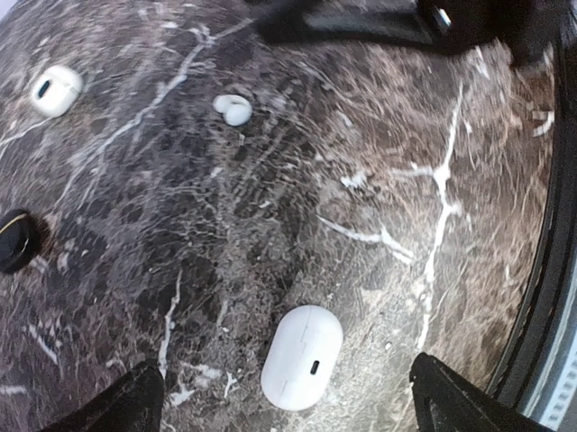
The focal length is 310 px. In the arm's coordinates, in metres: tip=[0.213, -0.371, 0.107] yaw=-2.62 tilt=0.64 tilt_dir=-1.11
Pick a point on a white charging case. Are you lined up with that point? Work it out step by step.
White charging case: pixel (307, 342)
Going straight down, the gripper lands at: (281, 342)
Offset right in the picture ≈ 0.015 m
Offset up in the picture ≈ 0.000 m
Picture right, in the arm's axes = (cos(yaw), sin(yaw)) = (cos(-2.62), sin(-2.62)) = (-0.867, -0.498)
Picture up, in the arm's axes = (-sin(yaw), cos(yaw)) = (0.498, -0.867)
Move = offset right * picture right + offset up * picture up = 0.015 * (-0.867, -0.498) + 0.000 * (0.498, -0.867) = (-0.013, -0.007) m
Goal = tip + move = (0.213, -0.371) + (-0.013, -0.007) = (0.200, -0.378) m
Length of the move = sqrt((-0.013)^2 + (-0.007)^2) = 0.015 m
Lined up (within 0.02 m)? 0.015 < 0.02, so yes
